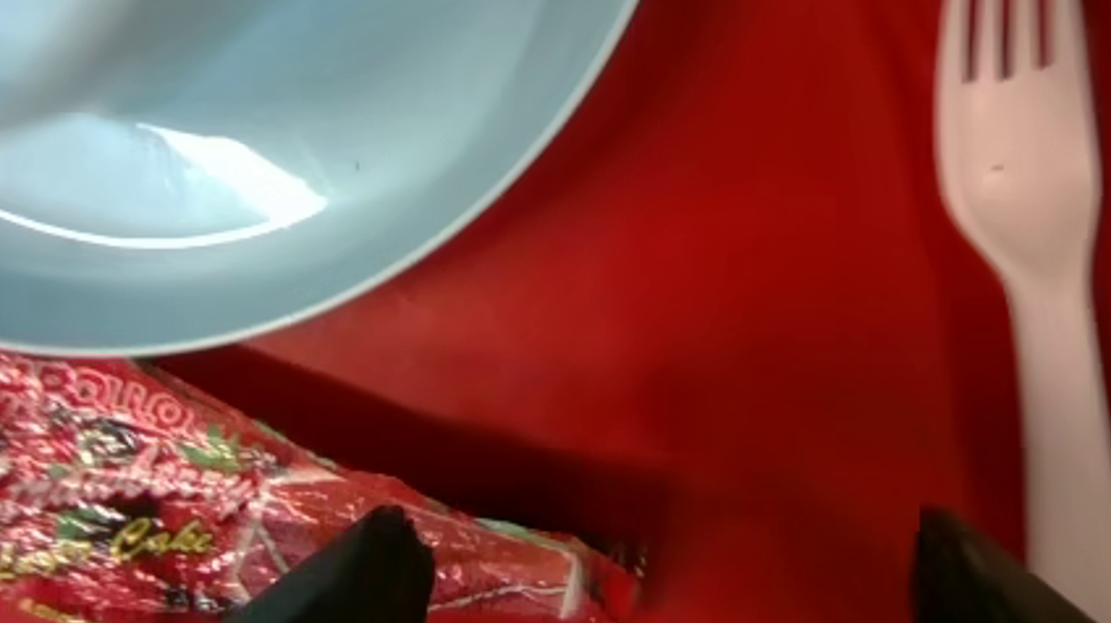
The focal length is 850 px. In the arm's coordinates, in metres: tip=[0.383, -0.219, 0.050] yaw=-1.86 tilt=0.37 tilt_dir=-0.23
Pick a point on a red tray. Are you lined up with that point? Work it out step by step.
Red tray: pixel (687, 362)
Spot straight below the gripper: (670, 417)
Gap right in the image ≈ 0.003 m
Gap up in the image ≈ 0.009 m
Image right, in the arm's axes = (cos(yaw), sin(yaw)) = (cos(-1.86), sin(-1.86)) = (-0.285, -0.958)
Image up, in the arm's axes = (-sin(yaw), cos(yaw)) = (0.958, -0.285)
Move = gap right · image right + gap up · image up = 0.003 · (-0.285, -0.958) + 0.009 · (0.958, -0.285) = (0.008, -0.005) m
Goal = tip + move = (0.383, -0.219) + (0.008, -0.005) = (0.391, -0.224) m
Length of the move = √(0.008² + (-0.005)²) = 0.009 m
Lined up (within 0.02 m)? 0.009 < 0.02, so yes
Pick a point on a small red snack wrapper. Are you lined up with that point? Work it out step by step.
Small red snack wrapper: pixel (100, 496)
Spot straight below the gripper: (670, 417)
Gap right in the image ≈ -0.094 m
Gap up in the image ≈ -0.012 m
Image right, in the arm's axes = (cos(yaw), sin(yaw)) = (cos(-1.86), sin(-1.86)) = (-0.285, -0.958)
Image up, in the arm's axes = (-sin(yaw), cos(yaw)) = (0.958, -0.285)
Move = gap right · image right + gap up · image up = -0.094 · (-0.285, -0.958) + (-0.012) · (0.958, -0.285) = (0.015, 0.093) m
Goal = tip + move = (0.383, -0.219) + (0.015, 0.093) = (0.398, -0.126) m
Length of the move = √(0.015² + 0.093²) = 0.094 m
Lined up (within 0.02 m)? 0.094 ≥ 0.02, so no
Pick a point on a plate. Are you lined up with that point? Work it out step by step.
Plate: pixel (158, 226)
Spot straight below the gripper: (670, 417)
Gap right in the image ≈ -0.086 m
Gap up in the image ≈ 0.032 m
Image right, in the arm's axes = (cos(yaw), sin(yaw)) = (cos(-1.86), sin(-1.86)) = (-0.285, -0.958)
Image up, in the arm's axes = (-sin(yaw), cos(yaw)) = (0.958, -0.285)
Move = gap right · image right + gap up · image up = -0.086 · (-0.285, -0.958) + 0.032 · (0.958, -0.285) = (0.055, 0.073) m
Goal = tip + move = (0.383, -0.219) + (0.055, 0.073) = (0.438, -0.146) m
Length of the move = √(0.055² + 0.073²) = 0.091 m
Lined up (within 0.02 m)? 0.091 ≥ 0.02, so no
